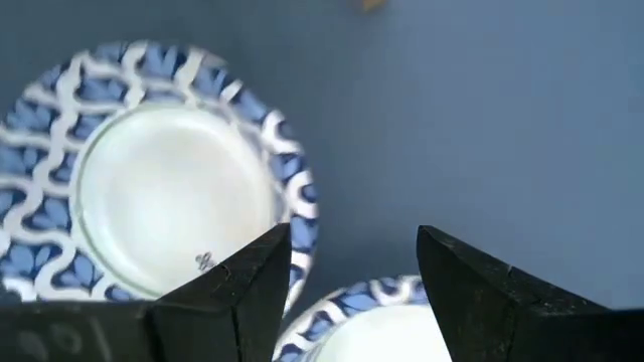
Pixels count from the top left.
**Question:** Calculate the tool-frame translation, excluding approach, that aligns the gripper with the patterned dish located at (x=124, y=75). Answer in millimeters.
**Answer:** left: 122 millimeters, up: 48 millimeters

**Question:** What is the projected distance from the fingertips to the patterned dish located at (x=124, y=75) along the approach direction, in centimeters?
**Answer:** 8.9 centimeters

